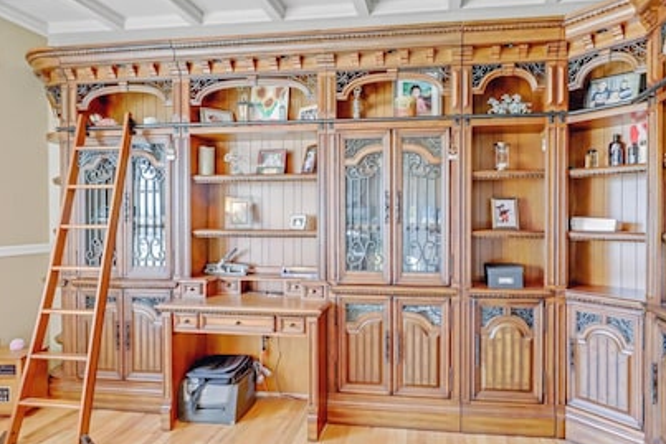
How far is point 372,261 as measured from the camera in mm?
3188

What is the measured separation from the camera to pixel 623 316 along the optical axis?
2.52 meters

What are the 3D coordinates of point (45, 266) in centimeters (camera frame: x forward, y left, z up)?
(399, 232, -36)

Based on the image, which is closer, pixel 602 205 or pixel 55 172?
pixel 602 205

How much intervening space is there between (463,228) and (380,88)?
1235 mm

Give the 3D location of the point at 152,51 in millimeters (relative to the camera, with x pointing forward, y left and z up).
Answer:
(3463, 1296, 1251)

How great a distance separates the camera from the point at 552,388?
2.84 metres

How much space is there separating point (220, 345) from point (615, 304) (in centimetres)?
290

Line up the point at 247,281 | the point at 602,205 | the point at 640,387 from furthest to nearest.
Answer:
the point at 247,281, the point at 602,205, the point at 640,387

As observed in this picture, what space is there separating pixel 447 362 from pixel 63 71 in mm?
3567

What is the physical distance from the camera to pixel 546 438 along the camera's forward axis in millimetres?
2832

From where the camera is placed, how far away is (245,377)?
3400 millimetres

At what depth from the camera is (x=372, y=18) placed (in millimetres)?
3360

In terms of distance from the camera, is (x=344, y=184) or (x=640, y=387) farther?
(x=344, y=184)

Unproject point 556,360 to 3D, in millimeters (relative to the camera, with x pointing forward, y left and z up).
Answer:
(2834, -1473, -911)

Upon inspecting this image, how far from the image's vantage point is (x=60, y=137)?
3.69m

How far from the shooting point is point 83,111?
3708 millimetres

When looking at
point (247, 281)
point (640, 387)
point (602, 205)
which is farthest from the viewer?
point (247, 281)

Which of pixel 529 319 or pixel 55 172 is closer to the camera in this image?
pixel 529 319

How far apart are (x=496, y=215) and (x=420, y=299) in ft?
2.68

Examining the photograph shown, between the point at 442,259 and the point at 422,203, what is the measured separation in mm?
410

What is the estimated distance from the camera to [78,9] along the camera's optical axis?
11.7 feet

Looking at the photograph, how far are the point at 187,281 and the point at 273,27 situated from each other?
206cm
